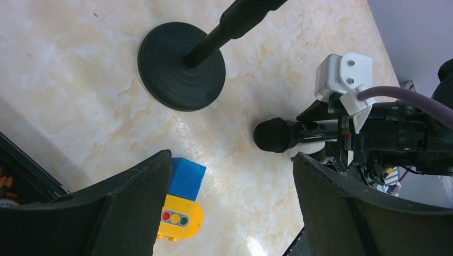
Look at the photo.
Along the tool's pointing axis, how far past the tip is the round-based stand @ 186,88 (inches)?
Counting only the direction the gripper points, the round-based stand @ 186,88 is ahead of the jaw tips by 5.0 inches.
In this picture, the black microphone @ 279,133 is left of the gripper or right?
The black microphone @ 279,133 lies to the gripper's right.
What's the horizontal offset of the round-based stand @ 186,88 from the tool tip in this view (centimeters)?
The left-right offset of the round-based stand @ 186,88 with respect to the end effector is 5.2 centimeters left.
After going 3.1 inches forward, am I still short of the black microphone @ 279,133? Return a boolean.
true
